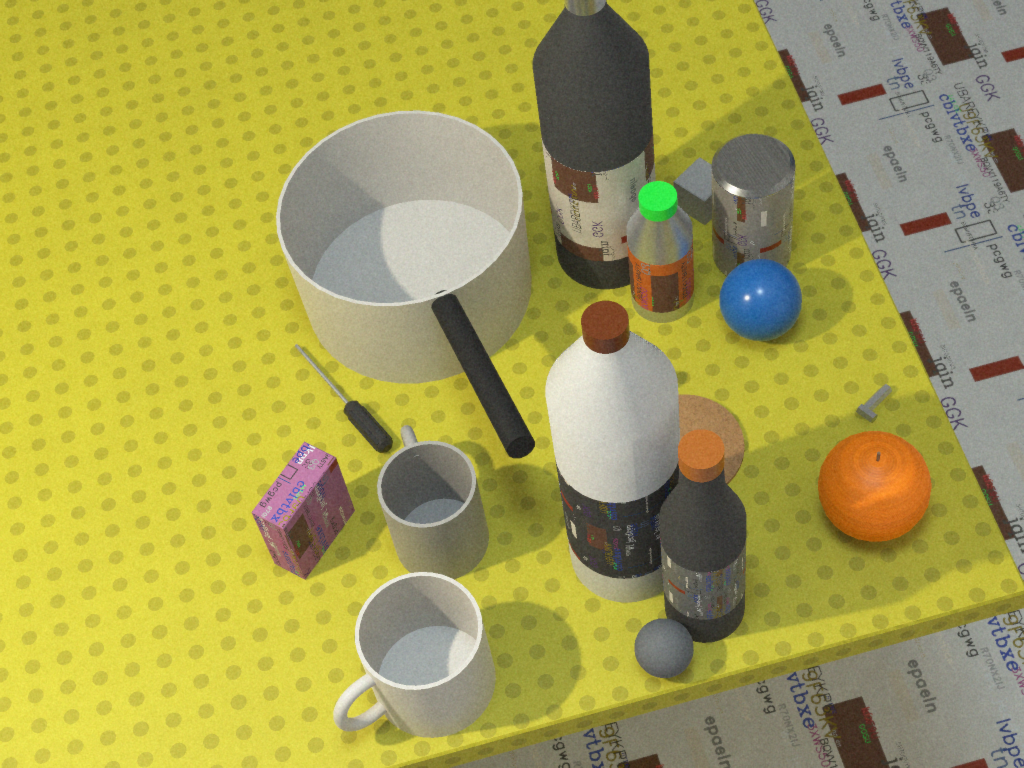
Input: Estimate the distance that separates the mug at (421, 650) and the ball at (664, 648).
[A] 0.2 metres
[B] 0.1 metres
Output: [A] 0.2 metres
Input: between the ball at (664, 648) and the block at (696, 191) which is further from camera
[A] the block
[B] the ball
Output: [A] the block
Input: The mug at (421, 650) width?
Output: 0.1 metres
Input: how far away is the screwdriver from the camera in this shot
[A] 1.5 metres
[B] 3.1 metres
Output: [A] 1.5 metres
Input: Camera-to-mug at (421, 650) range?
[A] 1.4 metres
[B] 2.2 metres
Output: [A] 1.4 metres
